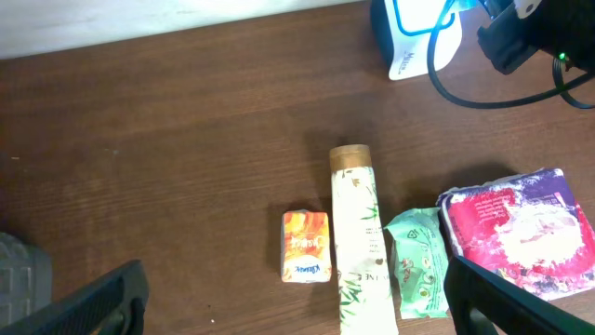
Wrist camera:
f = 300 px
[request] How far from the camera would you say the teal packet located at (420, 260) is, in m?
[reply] 0.314 metres.
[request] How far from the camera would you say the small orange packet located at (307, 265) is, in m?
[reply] 0.334 metres.
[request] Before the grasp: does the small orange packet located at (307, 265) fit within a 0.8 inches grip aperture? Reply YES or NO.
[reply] NO.
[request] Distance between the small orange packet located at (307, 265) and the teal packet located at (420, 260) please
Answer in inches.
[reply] 4.7 inches.
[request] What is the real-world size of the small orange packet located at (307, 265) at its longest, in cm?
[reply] 7.8 centimetres.
